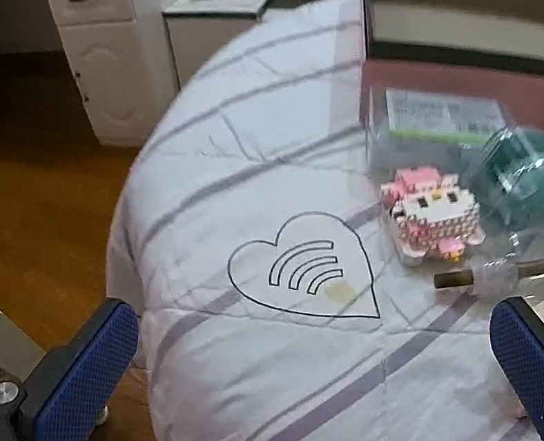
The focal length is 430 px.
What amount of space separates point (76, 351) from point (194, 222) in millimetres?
138

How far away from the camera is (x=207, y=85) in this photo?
309mm

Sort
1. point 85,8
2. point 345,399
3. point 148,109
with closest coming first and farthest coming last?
1. point 345,399
2. point 85,8
3. point 148,109

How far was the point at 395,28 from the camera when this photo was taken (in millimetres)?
355

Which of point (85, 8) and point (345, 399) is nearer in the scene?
point (345, 399)

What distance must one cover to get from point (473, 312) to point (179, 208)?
15.8 cm

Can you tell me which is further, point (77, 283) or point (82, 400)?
point (77, 283)

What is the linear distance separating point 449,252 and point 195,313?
119 millimetres

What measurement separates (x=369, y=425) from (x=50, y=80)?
83.32 inches

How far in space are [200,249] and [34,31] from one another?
2.198 metres

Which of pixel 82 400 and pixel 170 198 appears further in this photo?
pixel 170 198

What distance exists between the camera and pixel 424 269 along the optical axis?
0.192 m

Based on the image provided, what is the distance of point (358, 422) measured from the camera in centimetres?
15.0

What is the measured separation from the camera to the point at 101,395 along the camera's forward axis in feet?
0.298

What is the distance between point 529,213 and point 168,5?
125.4cm

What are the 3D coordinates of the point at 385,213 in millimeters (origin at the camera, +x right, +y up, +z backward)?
(59, 3, -216)

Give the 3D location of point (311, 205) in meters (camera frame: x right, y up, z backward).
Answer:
(0.021, 0.008, -0.224)

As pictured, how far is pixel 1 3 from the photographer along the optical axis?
1687mm

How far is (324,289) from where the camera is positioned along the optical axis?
0.190 m

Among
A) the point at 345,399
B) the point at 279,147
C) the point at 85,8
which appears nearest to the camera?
the point at 345,399

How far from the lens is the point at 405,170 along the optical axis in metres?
0.212

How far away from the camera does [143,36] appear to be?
108.0 centimetres

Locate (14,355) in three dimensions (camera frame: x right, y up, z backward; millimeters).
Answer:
(-377, -205, -517)
